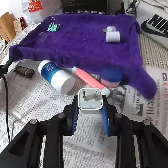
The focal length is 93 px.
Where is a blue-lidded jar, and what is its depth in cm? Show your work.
Pixel: (111, 76)
Opposite edges: (99, 77), (122, 77)
Span in pixels = 122 − 99 = 23 px
Real span ≈ 3.8 cm
Distance from the camera = focal length × real span / span in pixels = 93 × 3.8 / 23 = 15.4 cm
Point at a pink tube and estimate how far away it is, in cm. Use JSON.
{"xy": [88, 78], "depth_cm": 16.8}
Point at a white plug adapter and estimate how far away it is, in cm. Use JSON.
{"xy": [90, 99], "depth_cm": 9.7}
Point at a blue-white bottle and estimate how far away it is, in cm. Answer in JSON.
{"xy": [56, 76], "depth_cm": 14.6}
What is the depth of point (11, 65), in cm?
22.4
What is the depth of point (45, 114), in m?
0.142
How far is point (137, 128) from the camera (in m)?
0.061
